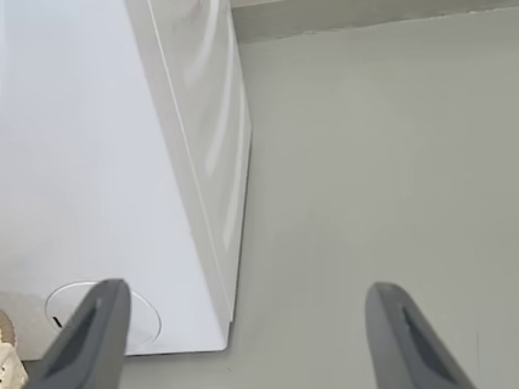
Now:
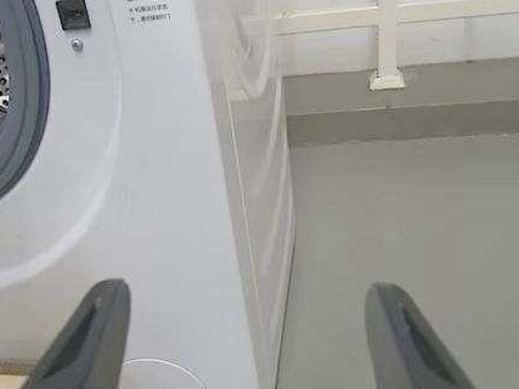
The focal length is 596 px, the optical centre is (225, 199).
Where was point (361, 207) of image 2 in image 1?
[322, 102]
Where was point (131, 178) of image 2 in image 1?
[29, 68]
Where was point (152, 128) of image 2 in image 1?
[42, 1]
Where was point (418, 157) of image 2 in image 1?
[382, 44]
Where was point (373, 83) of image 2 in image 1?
out of view
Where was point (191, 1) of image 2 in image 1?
out of view
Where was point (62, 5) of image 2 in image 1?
out of view
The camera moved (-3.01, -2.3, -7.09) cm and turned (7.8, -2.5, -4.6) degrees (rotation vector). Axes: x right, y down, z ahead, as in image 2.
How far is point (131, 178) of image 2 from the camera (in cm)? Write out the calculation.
Match in image 1: (29, 68)
Lens distortion: small
With the camera's turn undone = (29, 68) rotated by (-7.8, 2.5, 4.6) degrees = (69, 138)
Disparity in x = 69 - 131 = -62 px
Pixels from centre = 69 - 225 = -156 px
Depth = (focal length · move right - pixels from centre · move ahead) / disparity = (596 · (-3.01) - (-156) · (-7.09)) / (-62) = (-1793.96 - 1106.04) / (-62) = -2900 / (-62) = 46.8 cm
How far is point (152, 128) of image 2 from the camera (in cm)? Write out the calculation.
Match in image 1: (42, 1)
Lens distortion: small
With the camera's turn undone = (42, 1) rotated by (-7.8, 2.5, 4.6) degrees = (89, 77)
Disparity in x = 89 - 152 = -63 px
Pixels from centre = 89 - 225 = -136 px
Depth = (focal length · move right - pixels from centre · move ahead) / disparity = (596 · (-3.01) - (-136) · (-7.09)) / (-63) = (-1793.96 - 964.24) / (-63) = -2758.2 / (-63) = 43.8 cm
